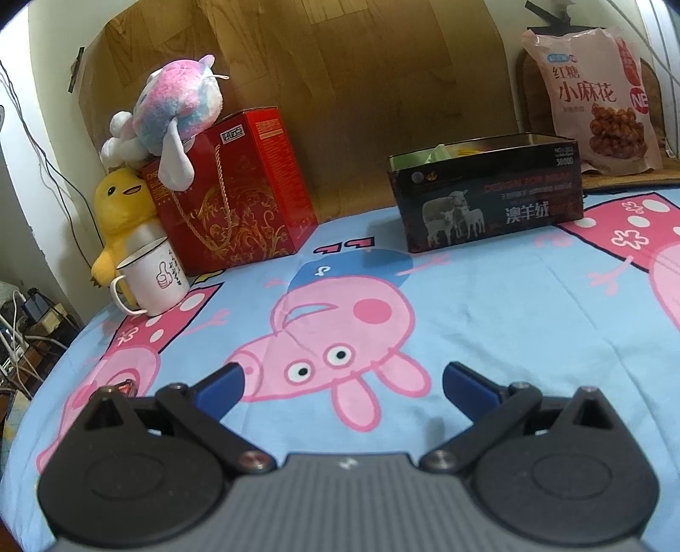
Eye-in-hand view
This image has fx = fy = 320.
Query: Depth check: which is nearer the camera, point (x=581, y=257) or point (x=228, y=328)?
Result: Point (x=581, y=257).
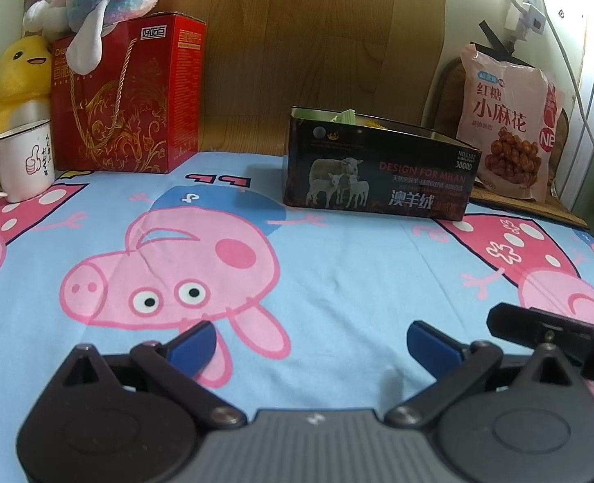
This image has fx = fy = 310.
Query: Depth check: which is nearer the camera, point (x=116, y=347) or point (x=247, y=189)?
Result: Point (x=116, y=347).
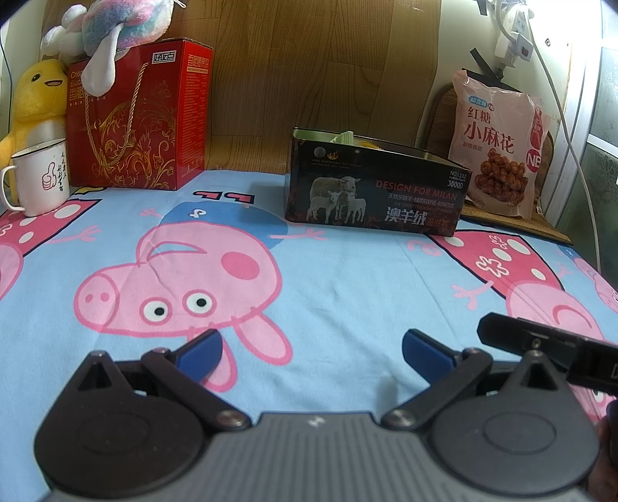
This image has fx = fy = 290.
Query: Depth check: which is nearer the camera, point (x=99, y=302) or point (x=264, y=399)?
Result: Point (x=264, y=399).
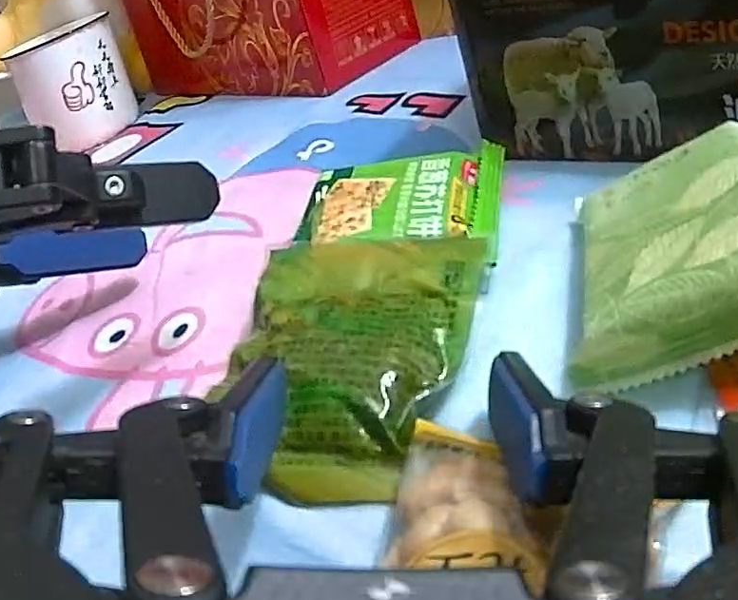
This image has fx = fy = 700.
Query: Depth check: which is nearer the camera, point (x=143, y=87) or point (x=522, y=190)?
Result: Point (x=522, y=190).
